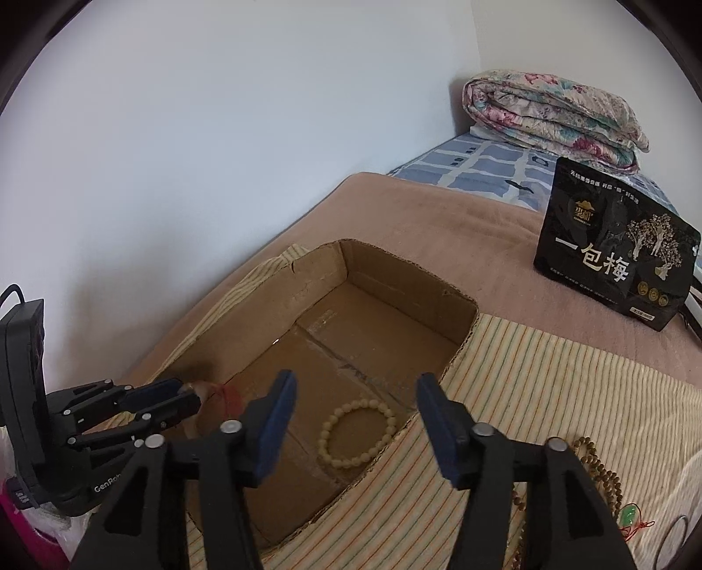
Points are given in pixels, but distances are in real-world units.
### What's the straight distance from the spot at (548,459) over to the spot at (299,215)? Tell me briefly.
roughly 494 mm

### Depth reading at the spot at (548,459)? Tell me briefly.
Around 55 mm.

### Taking 380 mm as the threshold, is the spot at (509,319) beyond it from the camera? (Y/N)
N.

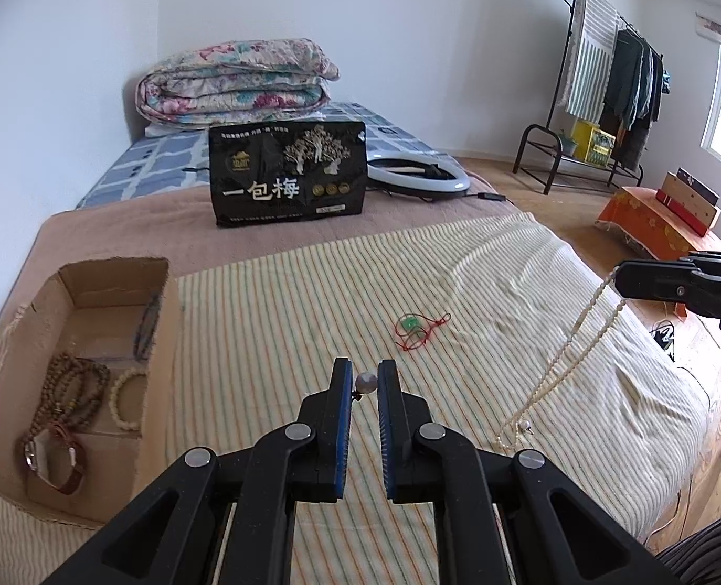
### What's the straight distance from the spot at (529,184) over to the spot at (359,255)? Tell me briefly.
roughly 1845 mm

### Depth reading at the spot at (359,255)? Tell me briefly.
Around 422 mm.

### Taking 1000 mm as the threshold, is the spot at (529,184) beyond it from the camera? (Y/N)
Y.

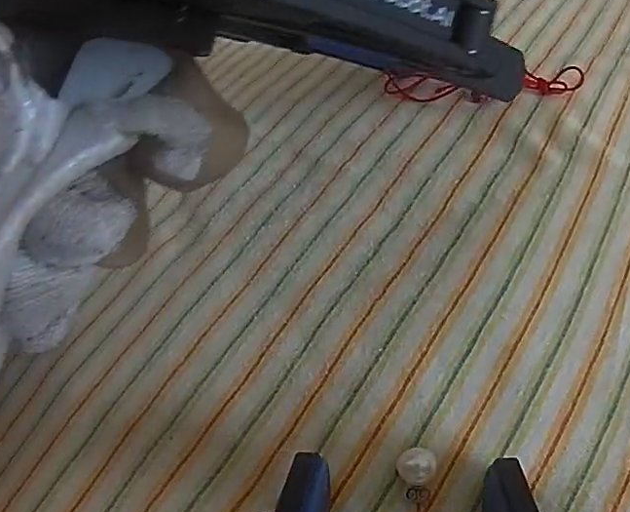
### What's the straight distance from the spot at (514,395) over to the spot at (449,416)? Tell me briefly.
roughly 16 mm

### Depth reading at the spot at (280,426)? Tell me briefly.
Around 138 mm.

### Taking 90 mm as the threshold, is the spot at (449,416) beyond it from the camera? (Y/N)
Y.

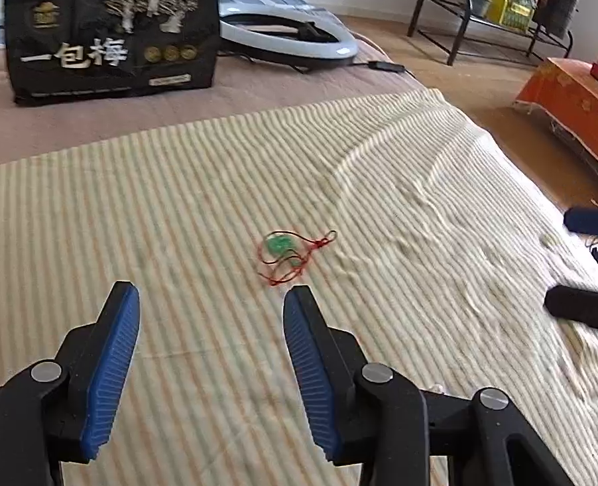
### What's the straight distance from the spot at (430,12) over to the spot at (123,46)? Tell me briefly.
roughly 2255 mm

### Depth reading at the spot at (244,370)? Tell me briefly.
Around 238 mm.

### Taking 660 mm as the threshold, is the spot at (487,215) beyond it from the camera? (Y/N)
N.

